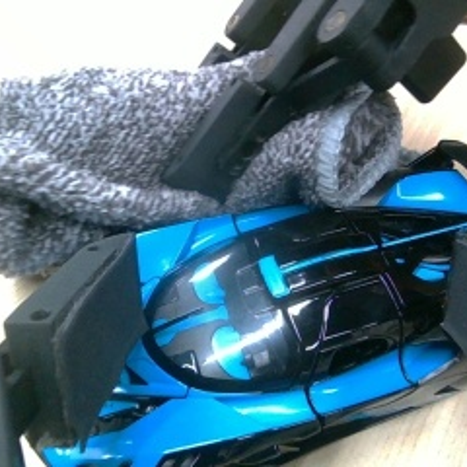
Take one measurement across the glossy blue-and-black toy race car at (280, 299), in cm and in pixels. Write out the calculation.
Physical size: about 6.3 cm
Edge pixels: (255, 213), (323, 440)
Apparent size = sqrt((323 - 255)^2 + (440 - 213)^2) = 237 px
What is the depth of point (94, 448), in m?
0.084
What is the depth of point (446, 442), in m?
0.113
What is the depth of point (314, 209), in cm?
12.3
